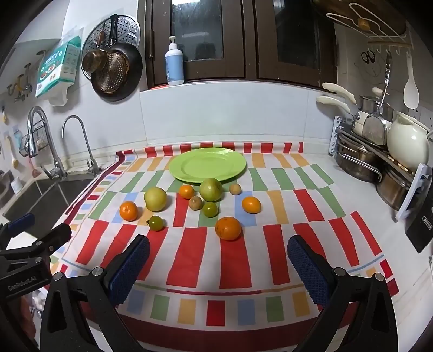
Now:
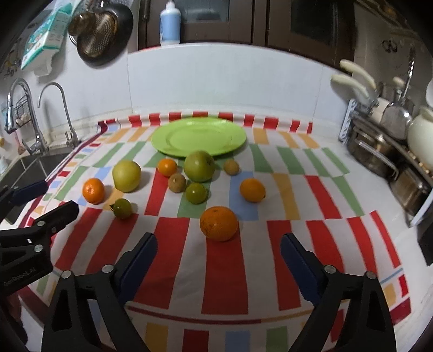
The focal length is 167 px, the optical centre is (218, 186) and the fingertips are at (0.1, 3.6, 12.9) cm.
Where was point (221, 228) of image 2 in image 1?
[230, 231]
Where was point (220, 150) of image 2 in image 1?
[226, 175]
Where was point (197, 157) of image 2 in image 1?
[209, 183]
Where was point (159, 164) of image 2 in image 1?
[179, 189]
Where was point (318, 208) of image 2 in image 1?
[303, 214]
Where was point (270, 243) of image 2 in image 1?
[265, 241]
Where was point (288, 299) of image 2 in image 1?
[280, 277]
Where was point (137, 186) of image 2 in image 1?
[164, 206]
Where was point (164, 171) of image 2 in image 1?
[184, 195]
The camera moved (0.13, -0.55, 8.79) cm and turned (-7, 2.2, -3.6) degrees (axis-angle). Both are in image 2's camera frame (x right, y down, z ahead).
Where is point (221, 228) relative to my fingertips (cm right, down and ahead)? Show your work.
In image 1: (230, 231)
Lens distortion: small
Without the rotation = (230, 231) rotated by (7, -2.2, 3.6) degrees = (221, 210)
Parallax in y = 210 - 228 = -18 px
Pixels from centre = 210 - 186 = 24 px
Depth = (focal length × move down - pixels from centre × move ahead) / parallax = (167 × (-0.55) - 24 × 8.79) / (-18) = (-91.85 - 210.96) / (-18) = -302.81 / (-18) = 16.8 cm
Right of the camera ≈ 0.2 cm
Down from the camera ≈ 4.4 cm
Offset = (right, down, depth) - fingertips = (0.2, 4.4, 16.8) - (0.1, 3.6, 12.9) = (0.1, 0.8, 3.9) cm
Would closing now pinch that exact spot? no
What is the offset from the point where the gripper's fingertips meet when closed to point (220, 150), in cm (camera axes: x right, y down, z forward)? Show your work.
In image 1: (226, 175)
Lens distortion: small
Without the rotation = (226, 175) rotated by (7, -2.2, 3.6) degrees = (221, 155)
Parallax in y = 155 - 150 = 5 px, too small to triangulate
Depth ≈ 31.9 cm
Right of the camera = (x - centre x) × depth / focal length = (220 - 218) × 31.9 / 167 = 0.4 cm
Down from the camera = (y - centre y) × depth / focal length = (150 - 186) × 31.9 / 167 = -6.9 cm
Offset = (right, down, depth) - fingertips = (0.4, -6.9, 31.9) - (0.1, 3.6, 12.9) = (0.3, -10.5, 19.0) cm
Would closing now pinch that exact spot? no
